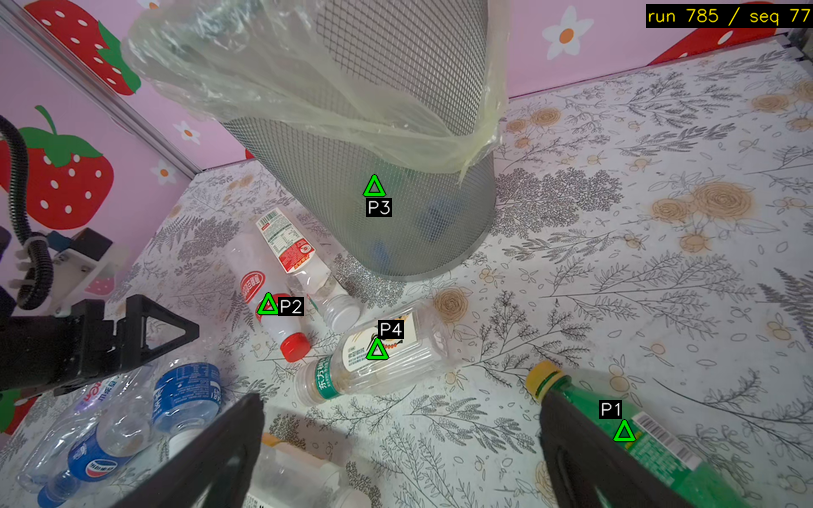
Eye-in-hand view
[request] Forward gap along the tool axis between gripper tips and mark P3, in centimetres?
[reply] 15.4cm
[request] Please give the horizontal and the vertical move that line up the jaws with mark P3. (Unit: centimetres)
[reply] 1.9cm left, 2.9cm up
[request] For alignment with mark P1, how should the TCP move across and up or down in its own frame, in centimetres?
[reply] 14.0cm right, 8.7cm down
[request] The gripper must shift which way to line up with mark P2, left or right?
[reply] Left
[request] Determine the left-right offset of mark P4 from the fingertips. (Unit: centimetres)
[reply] 1.9cm left
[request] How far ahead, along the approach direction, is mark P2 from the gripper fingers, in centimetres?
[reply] 23.0cm
